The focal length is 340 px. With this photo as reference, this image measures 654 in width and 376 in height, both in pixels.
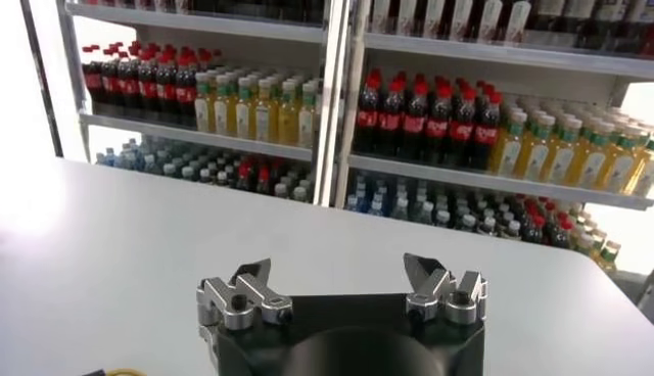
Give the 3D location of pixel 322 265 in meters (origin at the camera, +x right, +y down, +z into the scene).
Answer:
(-0.011, 0.093, 0.431)

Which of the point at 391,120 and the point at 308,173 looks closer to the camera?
the point at 391,120

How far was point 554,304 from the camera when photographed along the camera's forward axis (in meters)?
0.402

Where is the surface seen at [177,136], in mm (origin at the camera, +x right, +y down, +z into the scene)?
(-530, -192, 1165)

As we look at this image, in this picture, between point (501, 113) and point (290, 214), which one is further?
point (501, 113)

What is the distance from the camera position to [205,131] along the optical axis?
115.6 centimetres

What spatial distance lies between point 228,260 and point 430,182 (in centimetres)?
99.8

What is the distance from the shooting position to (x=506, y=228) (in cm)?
106.2

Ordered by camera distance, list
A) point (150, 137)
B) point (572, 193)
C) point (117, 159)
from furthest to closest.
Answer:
point (150, 137)
point (117, 159)
point (572, 193)

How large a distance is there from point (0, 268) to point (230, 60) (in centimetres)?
120.4

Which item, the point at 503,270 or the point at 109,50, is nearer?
the point at 503,270

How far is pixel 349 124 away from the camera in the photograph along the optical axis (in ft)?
3.380

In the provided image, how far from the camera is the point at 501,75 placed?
1225 millimetres

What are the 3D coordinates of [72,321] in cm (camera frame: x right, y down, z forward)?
(-24.6, 12.3, 31.9)

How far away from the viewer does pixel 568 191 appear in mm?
966

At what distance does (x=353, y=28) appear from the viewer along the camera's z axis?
90.9cm

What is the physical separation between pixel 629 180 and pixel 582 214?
0.248 metres

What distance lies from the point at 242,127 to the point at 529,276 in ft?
3.078

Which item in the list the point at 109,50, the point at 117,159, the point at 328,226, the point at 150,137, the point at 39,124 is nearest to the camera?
the point at 328,226

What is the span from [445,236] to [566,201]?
0.954 m

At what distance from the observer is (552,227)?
1043mm

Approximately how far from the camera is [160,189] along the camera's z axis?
57.4cm

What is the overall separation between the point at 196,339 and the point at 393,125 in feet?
2.808
